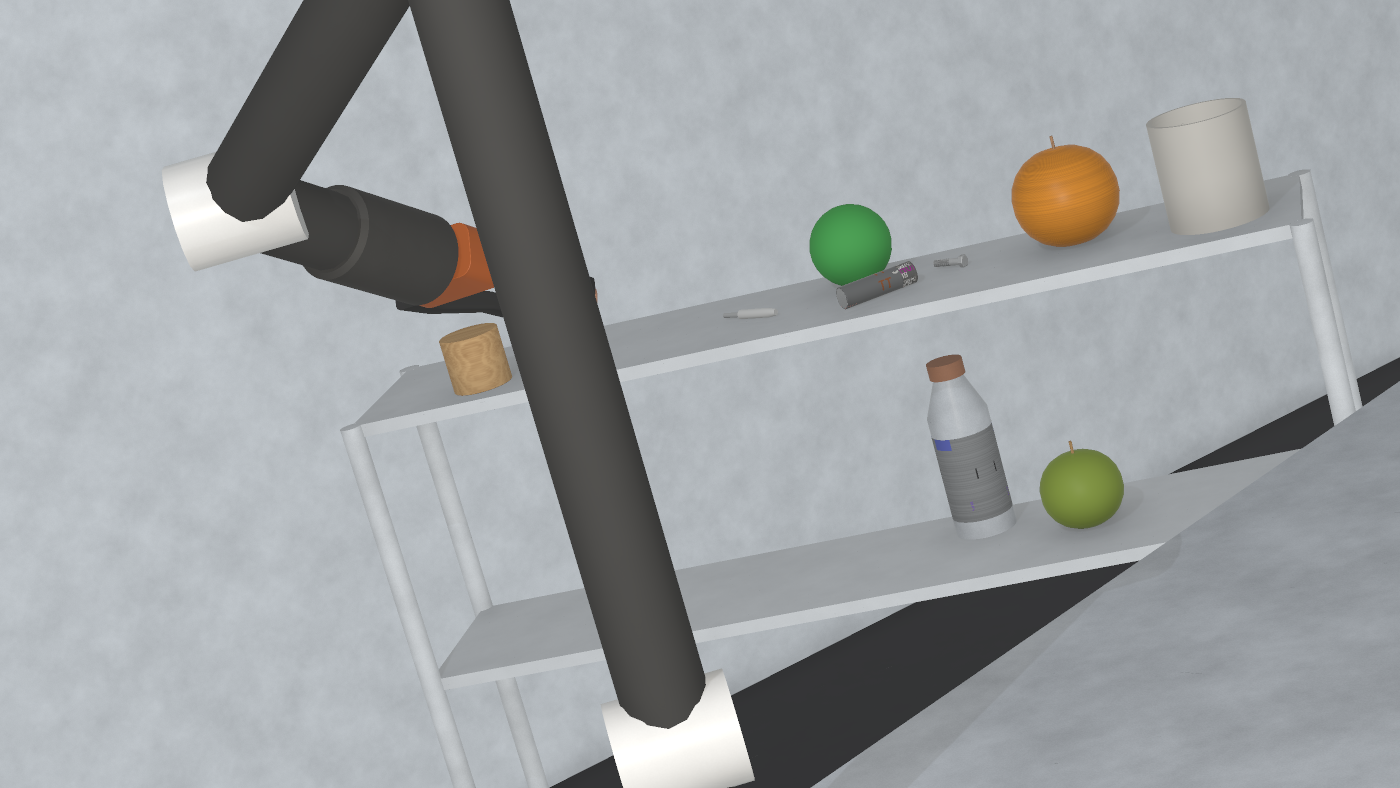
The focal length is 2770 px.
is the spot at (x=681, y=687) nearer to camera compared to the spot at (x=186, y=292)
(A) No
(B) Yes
(B) Yes
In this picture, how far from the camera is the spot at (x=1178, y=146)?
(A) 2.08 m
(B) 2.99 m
(A) 2.08 m
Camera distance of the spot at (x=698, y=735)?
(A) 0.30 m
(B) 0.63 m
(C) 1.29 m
(C) 1.29 m
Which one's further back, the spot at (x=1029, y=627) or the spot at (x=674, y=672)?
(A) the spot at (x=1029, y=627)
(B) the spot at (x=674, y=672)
(A) the spot at (x=1029, y=627)
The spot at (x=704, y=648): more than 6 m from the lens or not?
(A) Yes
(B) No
(B) No
